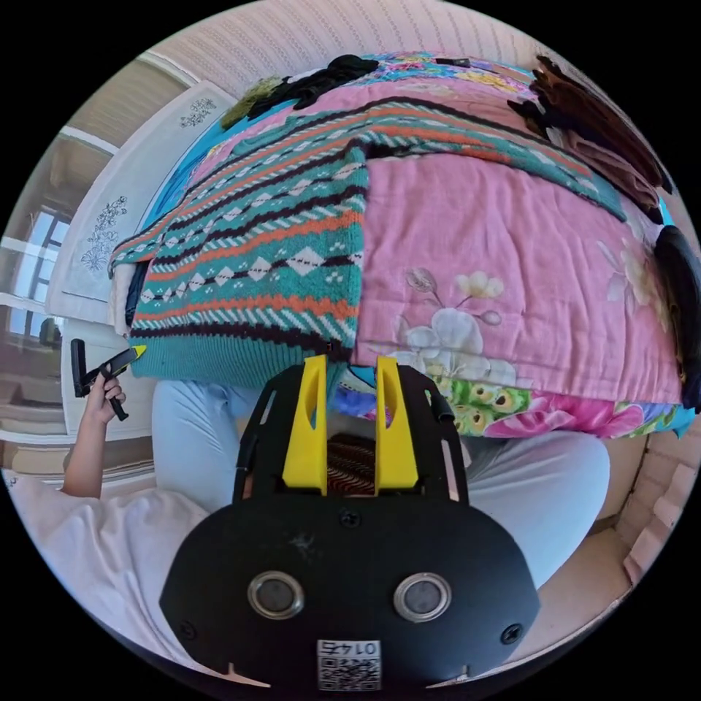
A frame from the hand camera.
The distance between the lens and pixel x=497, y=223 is 14.1 cm.
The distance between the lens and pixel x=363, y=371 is 20.2 cm.
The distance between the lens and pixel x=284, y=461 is 6.4 cm.
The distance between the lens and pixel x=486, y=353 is 15.6 cm.
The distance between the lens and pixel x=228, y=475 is 26.1 cm.
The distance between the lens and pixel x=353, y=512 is 4.6 cm.
